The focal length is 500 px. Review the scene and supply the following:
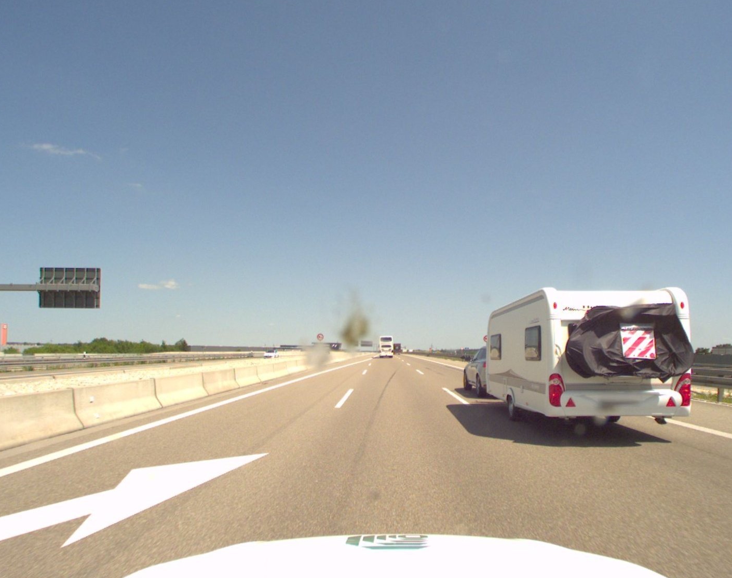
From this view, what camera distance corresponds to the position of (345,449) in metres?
7.41

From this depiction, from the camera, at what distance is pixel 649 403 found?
6692mm

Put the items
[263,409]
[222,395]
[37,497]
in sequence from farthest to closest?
[222,395], [263,409], [37,497]

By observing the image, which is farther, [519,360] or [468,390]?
[468,390]

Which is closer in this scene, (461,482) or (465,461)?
(461,482)

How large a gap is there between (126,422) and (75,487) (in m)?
5.54

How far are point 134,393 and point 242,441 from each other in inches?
214

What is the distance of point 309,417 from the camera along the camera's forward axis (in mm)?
11086

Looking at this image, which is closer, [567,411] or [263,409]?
[567,411]

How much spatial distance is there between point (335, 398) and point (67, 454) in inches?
342

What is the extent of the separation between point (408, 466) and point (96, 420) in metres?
7.31

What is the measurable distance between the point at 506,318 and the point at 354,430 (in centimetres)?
423

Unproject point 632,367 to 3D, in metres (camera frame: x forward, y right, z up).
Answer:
(6.27, 3.42, -0.99)

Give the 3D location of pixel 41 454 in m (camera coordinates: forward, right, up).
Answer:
(7.35, -4.78, -2.43)

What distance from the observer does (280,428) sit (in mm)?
9594

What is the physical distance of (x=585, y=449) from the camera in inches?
285

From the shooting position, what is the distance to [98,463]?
6.72m

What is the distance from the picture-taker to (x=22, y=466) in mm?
6541

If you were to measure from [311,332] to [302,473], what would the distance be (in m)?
50.0

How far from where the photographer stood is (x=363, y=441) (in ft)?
26.4

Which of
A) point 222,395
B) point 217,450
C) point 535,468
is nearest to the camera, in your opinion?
point 535,468

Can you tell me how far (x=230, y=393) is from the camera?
1743 centimetres

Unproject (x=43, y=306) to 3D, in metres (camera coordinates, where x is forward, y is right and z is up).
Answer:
(50.29, -31.48, -1.88)
